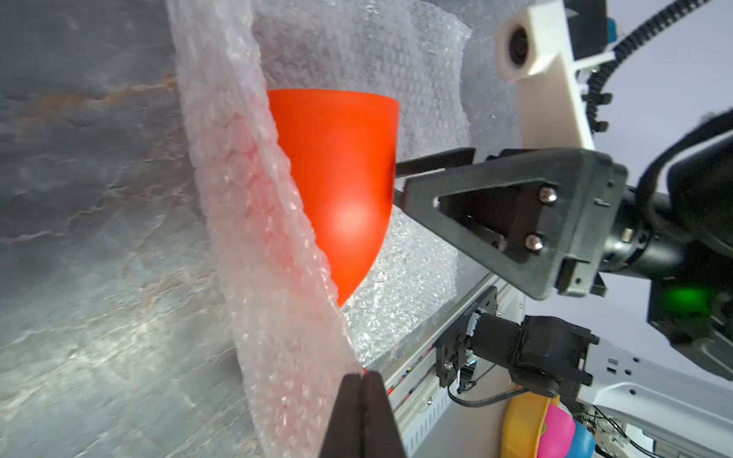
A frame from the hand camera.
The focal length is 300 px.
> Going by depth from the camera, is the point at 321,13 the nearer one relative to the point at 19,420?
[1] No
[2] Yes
[1]
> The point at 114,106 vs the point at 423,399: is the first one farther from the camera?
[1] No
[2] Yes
[1]
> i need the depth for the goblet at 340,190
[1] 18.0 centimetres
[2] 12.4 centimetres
[2]
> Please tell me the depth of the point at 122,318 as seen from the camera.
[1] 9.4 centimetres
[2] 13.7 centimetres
[2]
